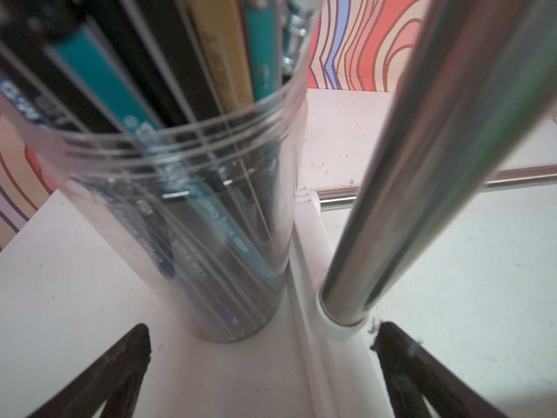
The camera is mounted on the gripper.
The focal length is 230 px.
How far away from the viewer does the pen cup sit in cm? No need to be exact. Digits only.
6
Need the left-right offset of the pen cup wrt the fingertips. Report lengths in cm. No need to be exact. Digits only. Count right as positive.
-2
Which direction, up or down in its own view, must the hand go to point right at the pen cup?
up
